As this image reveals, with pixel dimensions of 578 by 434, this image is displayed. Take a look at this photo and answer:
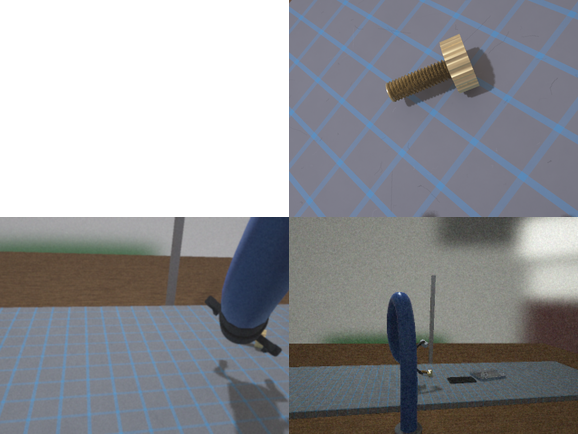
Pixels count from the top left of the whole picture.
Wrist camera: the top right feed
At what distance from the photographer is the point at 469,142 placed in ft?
0.69

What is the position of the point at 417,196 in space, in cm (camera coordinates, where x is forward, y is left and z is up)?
(20.8, 1.1, -6.1)

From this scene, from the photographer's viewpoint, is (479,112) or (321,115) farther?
(321,115)

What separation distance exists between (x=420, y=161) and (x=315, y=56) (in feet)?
0.50

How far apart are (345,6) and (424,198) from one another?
0.20 metres

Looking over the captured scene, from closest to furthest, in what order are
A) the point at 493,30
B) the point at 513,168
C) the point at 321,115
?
the point at 513,168 < the point at 493,30 < the point at 321,115

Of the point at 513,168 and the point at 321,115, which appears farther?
the point at 321,115

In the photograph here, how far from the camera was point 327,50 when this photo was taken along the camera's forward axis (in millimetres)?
282

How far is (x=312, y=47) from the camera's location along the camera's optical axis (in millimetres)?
289

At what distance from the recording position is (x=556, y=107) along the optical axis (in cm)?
20.1

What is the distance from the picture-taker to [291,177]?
24.5 centimetres

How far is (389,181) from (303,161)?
0.08m

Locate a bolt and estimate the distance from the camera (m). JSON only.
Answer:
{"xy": [438, 72], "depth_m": 0.209}

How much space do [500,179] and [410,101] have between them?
0.09m

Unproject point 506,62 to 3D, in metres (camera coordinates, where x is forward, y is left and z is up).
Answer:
(0.222, -0.053, 0.033)

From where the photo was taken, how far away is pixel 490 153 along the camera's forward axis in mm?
204

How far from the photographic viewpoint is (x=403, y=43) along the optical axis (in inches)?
10.12

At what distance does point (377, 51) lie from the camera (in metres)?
0.26
